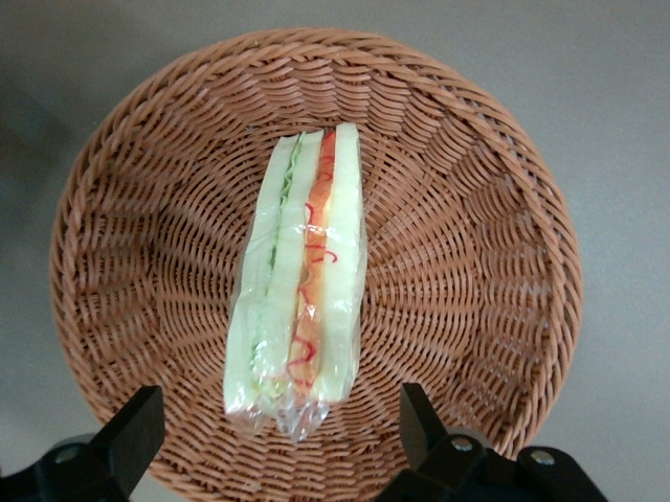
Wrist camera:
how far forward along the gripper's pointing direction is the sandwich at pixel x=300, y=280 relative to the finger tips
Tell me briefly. The sandwich at pixel x=300, y=280: 1.5 cm.
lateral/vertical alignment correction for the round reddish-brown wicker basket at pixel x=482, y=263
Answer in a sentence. Correction is 10.2 cm to the right and 3.3 cm up.
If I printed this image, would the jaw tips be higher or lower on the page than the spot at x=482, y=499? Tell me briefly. In the image, the jaw tips appear higher than the spot at x=482, y=499.
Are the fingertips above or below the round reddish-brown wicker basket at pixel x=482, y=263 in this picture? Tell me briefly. The fingertips appear below the round reddish-brown wicker basket at pixel x=482, y=263 in the picture.
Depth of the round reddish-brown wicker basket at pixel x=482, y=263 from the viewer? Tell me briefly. 25.2 cm from the camera.
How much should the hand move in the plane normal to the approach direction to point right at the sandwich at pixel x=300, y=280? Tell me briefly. 0.3 cm to the left and 4.0 cm up.
